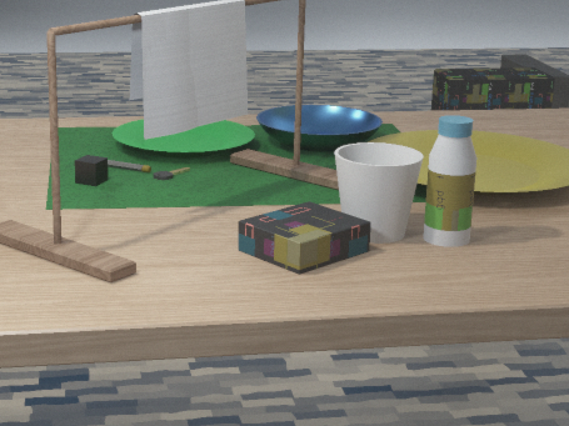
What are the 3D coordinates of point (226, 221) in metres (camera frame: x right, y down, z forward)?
(-0.055, 0.008, 1.122)

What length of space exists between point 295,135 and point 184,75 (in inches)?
8.17

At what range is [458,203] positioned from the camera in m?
1.062

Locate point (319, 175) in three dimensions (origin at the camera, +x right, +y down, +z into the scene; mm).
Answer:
(36, -39, 1238)

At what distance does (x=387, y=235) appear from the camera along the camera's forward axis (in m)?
1.075

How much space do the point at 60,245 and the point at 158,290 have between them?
0.112 m

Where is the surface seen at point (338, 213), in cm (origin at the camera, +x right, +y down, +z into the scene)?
(4.8, 0.0, 106.6)

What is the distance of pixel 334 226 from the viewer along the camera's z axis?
3.377 feet

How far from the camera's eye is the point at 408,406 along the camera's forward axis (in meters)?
2.304

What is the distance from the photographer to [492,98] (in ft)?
8.880

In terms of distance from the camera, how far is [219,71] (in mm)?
1122

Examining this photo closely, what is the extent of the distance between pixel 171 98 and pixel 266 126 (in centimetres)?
28.9

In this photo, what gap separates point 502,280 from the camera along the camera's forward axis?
0.999m

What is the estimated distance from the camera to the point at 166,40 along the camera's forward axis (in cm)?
105.9

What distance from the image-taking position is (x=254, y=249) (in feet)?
3.379
